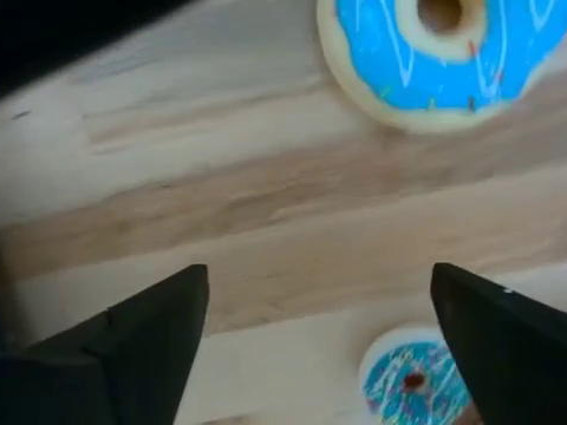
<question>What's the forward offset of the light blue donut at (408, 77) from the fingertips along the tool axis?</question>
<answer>about 1.5 inches</answer>
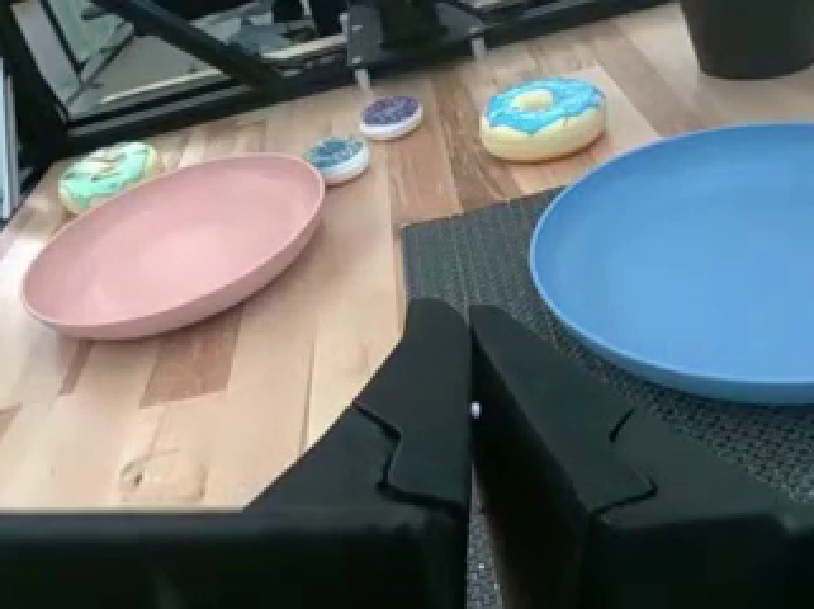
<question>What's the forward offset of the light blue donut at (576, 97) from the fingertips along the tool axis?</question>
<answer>about 16.6 inches</answer>
